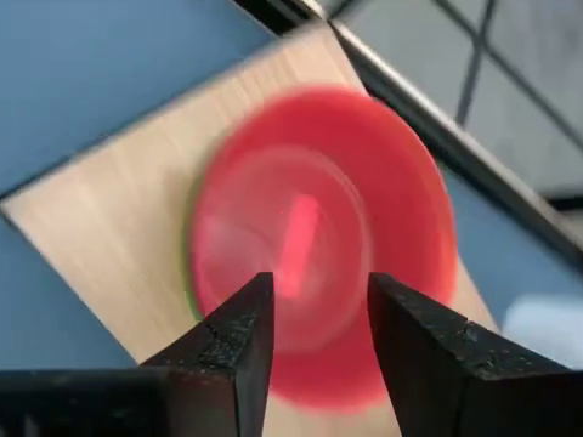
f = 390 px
(1) I'd like the distance from the camera to the spot at (405, 358).
Solution: 8.1 centimetres
(2) How far apart are the spot at (289, 18) and the spot at (304, 265) in real space, point to point?
Solution: 17.5 centimetres
(3) How far does the spot at (304, 265) lie from the point of view of this shot?
Solution: 21.4 centimetres
(4) how far away is the spot at (389, 168) from the camera in this shot
Solution: 21.9 centimetres
(5) What's the camera's distance to the spot at (318, 180)?
Solution: 22.2 centimetres
(6) Depth estimate for the spot at (289, 18), please.
Solution: 27.4 centimetres
(7) In the actual world, the spot at (318, 180) is how far from the spot at (405, 358)?
Solution: 14.9 centimetres
(8) I want to know how far the spot at (181, 298) is from the spot at (389, 168).
Solution: 13.0 centimetres
